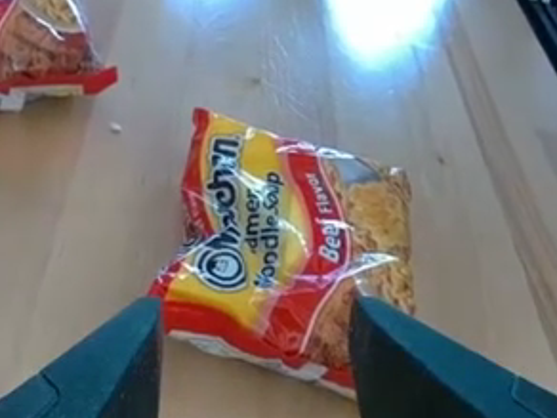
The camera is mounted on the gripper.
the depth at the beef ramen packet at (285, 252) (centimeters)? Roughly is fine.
Depth: 26 centimeters.
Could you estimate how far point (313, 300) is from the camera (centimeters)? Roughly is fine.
I'd estimate 24 centimeters.
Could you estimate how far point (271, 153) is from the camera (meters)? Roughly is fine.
It's 0.30 meters away.
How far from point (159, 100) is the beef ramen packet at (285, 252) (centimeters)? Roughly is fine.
About 14 centimeters apart.
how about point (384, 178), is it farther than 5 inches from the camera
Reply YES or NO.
YES
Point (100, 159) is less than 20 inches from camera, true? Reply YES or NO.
YES
